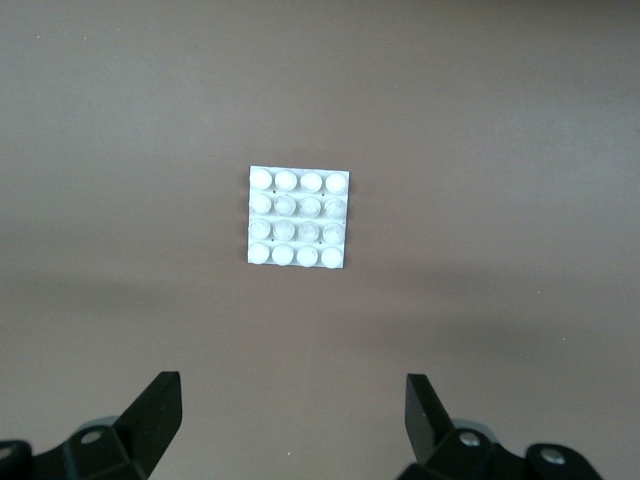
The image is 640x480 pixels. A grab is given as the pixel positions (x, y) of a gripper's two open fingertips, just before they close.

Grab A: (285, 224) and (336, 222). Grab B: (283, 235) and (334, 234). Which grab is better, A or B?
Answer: B

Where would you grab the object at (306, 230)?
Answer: [[290, 224], [327, 237]]

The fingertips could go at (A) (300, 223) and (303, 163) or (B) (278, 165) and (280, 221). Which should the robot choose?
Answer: B

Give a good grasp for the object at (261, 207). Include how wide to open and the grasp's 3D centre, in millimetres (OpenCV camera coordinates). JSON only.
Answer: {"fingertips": [[255, 161], [294, 220]], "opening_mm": 90, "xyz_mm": [-60, -65, 497]}

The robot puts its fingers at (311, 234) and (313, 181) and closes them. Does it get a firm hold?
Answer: No

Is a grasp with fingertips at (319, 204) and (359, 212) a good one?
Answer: No

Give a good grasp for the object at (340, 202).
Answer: [[331, 229], [337, 186]]

